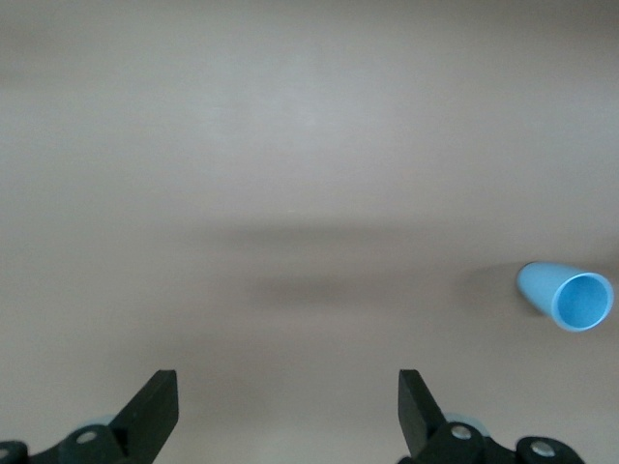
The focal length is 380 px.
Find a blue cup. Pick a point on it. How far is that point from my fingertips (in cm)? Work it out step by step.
Where the fingertips would meet: pixel (288, 377), depth ≈ 16.4 cm
Blue cup: pixel (573, 295), depth ≈ 53.5 cm
Forward = object depth − fingertip depth = 53.5 − 16.4 = 37.1 cm
Right of the fingertips ≈ 38.6 cm
Down from the fingertips ≈ 2.3 cm
Distance = √(forward² + right² + down²) = √(37.1² + 38.6² + 2.3²) = 53.6 cm
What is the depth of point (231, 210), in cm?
54.1
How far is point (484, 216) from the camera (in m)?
0.556
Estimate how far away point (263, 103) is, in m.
0.513
